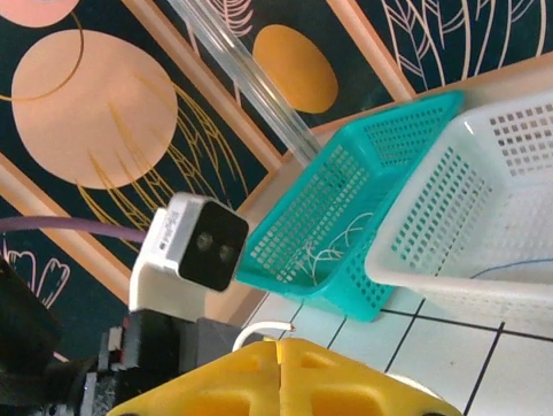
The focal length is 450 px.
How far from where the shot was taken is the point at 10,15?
2.104 feet

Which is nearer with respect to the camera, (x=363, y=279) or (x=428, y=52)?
(x=363, y=279)

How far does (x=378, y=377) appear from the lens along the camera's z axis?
7.4 centimetres

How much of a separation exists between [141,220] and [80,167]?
0.410ft

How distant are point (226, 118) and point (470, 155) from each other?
442 mm

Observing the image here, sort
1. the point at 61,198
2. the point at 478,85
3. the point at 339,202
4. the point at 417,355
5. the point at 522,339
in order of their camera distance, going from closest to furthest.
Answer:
the point at 522,339 → the point at 417,355 → the point at 478,85 → the point at 61,198 → the point at 339,202

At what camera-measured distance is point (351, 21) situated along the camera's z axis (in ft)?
2.103

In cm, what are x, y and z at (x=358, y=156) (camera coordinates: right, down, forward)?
(14.3, -8.9, 79.3)

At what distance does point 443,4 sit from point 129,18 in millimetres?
491

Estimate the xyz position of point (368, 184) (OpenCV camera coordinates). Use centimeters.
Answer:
(16.0, -4.1, 78.8)

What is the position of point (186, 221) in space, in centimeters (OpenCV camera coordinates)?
(-4.4, 0.6, 21.8)

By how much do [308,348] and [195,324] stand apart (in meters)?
0.112

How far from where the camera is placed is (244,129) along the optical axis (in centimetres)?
85.0

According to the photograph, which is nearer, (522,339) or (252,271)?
(522,339)

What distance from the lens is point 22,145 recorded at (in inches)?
25.39

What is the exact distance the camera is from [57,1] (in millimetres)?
677

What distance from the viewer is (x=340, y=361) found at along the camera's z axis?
3.15 inches

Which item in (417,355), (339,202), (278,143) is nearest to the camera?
(417,355)

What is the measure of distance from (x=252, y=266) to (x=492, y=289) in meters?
0.404

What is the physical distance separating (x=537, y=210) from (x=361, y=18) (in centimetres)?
33.9

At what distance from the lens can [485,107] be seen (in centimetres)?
53.1

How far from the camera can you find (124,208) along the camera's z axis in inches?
28.44
